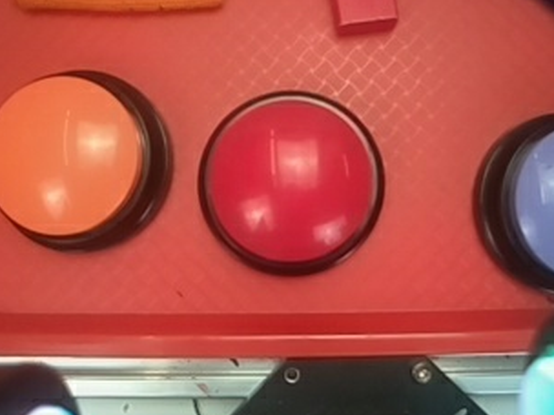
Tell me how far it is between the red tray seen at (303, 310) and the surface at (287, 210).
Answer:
approx. 0.056 meters
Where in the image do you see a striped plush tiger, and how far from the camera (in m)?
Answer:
There isn't a striped plush tiger in this view.
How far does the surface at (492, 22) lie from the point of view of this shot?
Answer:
approx. 0.286 meters
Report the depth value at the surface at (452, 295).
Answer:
approx. 0.282 meters
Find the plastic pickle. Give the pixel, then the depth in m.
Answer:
No plastic pickle in view, so I can't say.
